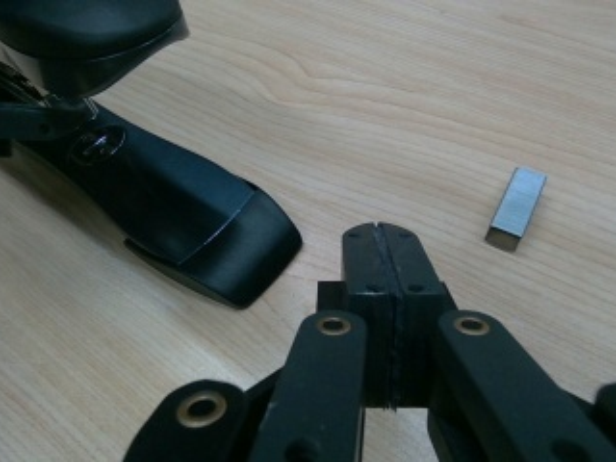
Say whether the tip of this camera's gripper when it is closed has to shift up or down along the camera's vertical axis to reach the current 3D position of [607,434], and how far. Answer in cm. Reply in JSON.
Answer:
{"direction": "down", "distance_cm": 1.9}

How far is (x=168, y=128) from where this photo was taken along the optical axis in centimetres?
22.7

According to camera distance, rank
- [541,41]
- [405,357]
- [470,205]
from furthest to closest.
[541,41], [470,205], [405,357]

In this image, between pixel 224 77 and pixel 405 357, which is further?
pixel 224 77

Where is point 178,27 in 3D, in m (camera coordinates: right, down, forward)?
(-0.029, -0.046, 0.096)

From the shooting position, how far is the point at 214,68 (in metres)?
0.255

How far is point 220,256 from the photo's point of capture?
0.529 feet

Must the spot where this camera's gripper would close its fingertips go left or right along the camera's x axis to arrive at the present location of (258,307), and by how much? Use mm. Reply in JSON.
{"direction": "left", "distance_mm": 36}

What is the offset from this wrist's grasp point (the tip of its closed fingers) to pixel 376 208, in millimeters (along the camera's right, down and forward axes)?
(12, -16, 68)

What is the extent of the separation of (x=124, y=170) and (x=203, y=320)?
0.080m

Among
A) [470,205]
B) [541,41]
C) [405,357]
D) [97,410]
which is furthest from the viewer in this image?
[541,41]

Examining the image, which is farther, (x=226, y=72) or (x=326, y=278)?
(x=226, y=72)

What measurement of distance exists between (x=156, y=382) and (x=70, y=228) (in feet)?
0.292

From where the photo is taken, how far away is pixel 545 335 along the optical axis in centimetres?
13.8

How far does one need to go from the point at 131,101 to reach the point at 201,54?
5.3 centimetres

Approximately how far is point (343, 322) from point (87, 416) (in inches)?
4.78

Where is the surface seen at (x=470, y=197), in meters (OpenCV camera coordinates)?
(0.070, -0.015, 0.176)

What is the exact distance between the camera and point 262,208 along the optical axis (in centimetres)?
17.0

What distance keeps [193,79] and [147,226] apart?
0.383 feet

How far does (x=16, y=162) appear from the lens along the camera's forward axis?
0.226m

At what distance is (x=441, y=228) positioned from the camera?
0.554 ft

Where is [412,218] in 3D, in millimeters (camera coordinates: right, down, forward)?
(44, -5, 174)

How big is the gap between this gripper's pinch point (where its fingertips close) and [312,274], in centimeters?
5.7

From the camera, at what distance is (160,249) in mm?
165

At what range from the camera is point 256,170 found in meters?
0.201

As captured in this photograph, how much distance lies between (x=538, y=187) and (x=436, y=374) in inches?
4.91

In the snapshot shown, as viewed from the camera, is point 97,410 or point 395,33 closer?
point 97,410
